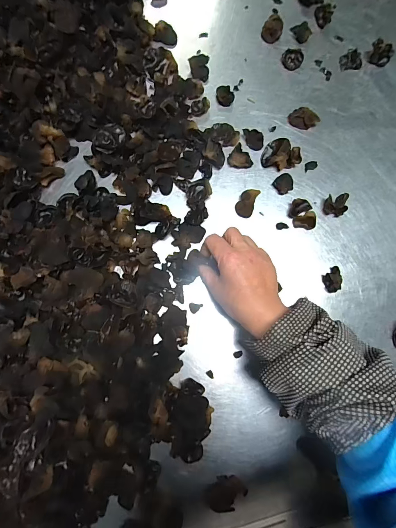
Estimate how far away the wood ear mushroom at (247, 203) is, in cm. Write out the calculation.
Edge pixels: (251, 189), (240, 217)
True span ~ 4.4 cm
Span in pixels = sqrt((251 - 240)**2 + (217 - 189)**2) = 30 px
Focal length ~ 300 px
Distance = focal length * true span / span in pixels = 300 * 4.4 / 30 = 44.0 cm
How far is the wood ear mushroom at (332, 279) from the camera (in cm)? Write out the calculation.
Edge pixels: (333, 266), (333, 293)
True span ~ 3.8 cm
Span in pixels = 293 - 266 = 27 px
Distance = focal length * true span / span in pixels = 300 * 3.8 / 27 = 42.2 cm
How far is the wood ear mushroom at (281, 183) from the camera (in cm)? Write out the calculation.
Edge pixels: (275, 190), (292, 177)
True span ~ 3.1 cm
Span in pixels = sqrt((292 - 275)**2 + (190 - 177)**2) = 21 px
Distance = focal length * true span / span in pixels = 300 * 3.1 / 21 = 44.3 cm
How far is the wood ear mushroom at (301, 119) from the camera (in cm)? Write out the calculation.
Edge pixels: (287, 118), (320, 118)
True span ~ 5.0 cm
Span in pixels = 320 - 287 = 33 px
Distance = focal length * true span / span in pixels = 300 * 5.0 / 33 = 45.5 cm
